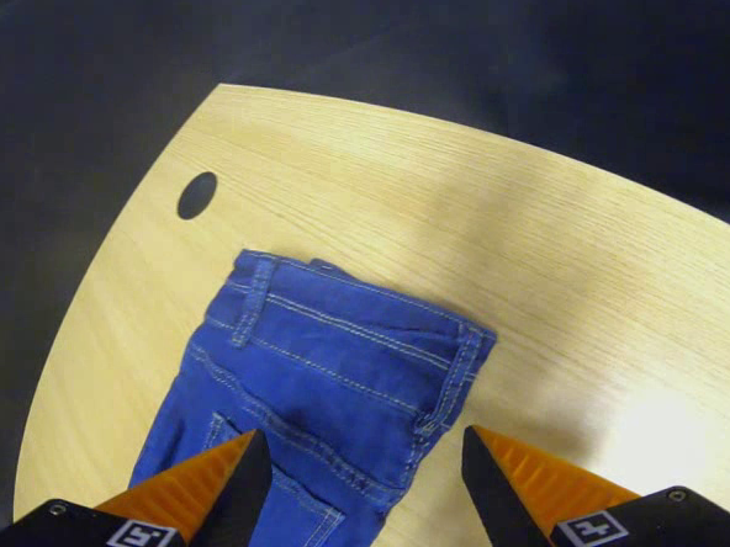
Camera distance of point [213, 359]?

Approx. 274 mm.

What's the camera depth reading for point [514, 168]?

Approx. 255 mm.

Is point [321, 345] at a shallower depth than point [26, 282]? (yes/no)

Yes.

How far into the scene is point [490, 275], counting from the camera?

Approx. 235 mm.

Which is closer: point [122, 524], point [86, 258]?

Point [122, 524].

